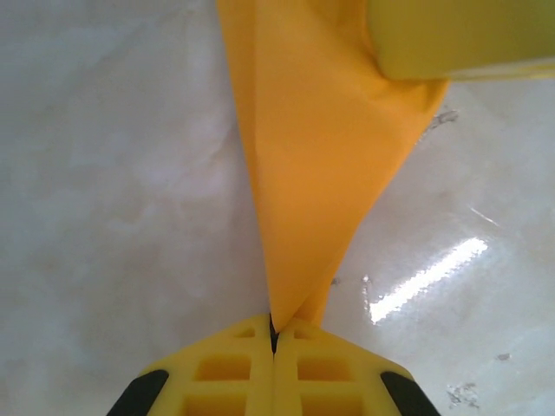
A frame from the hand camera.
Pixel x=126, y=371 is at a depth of 10.0 centimetres.
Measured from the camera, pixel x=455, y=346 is 9.7 centimetres away.
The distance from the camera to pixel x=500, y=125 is 9.1 centimetres.
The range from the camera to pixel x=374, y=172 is 8.7 centimetres.
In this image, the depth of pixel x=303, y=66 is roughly 8.4 centimetres.
